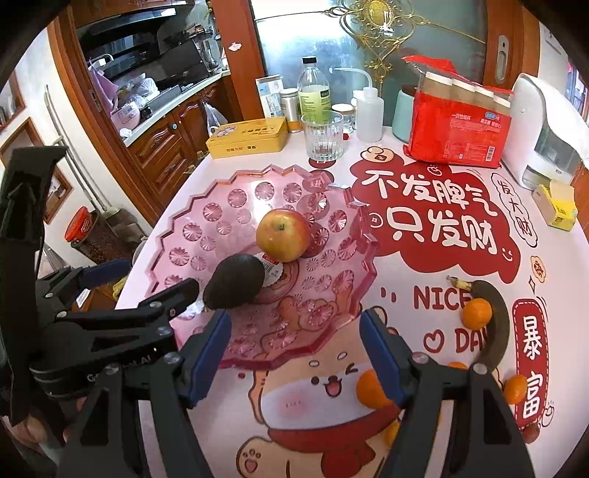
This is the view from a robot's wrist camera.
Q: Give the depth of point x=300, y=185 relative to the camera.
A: 0.309 meters
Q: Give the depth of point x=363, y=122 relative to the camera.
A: 0.425 meters
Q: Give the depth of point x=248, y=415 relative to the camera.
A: 0.199 meters
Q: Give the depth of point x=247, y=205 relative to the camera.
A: 0.330 meters
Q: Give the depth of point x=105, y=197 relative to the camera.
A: 0.953 meters
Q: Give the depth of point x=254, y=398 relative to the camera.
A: 0.210 meters
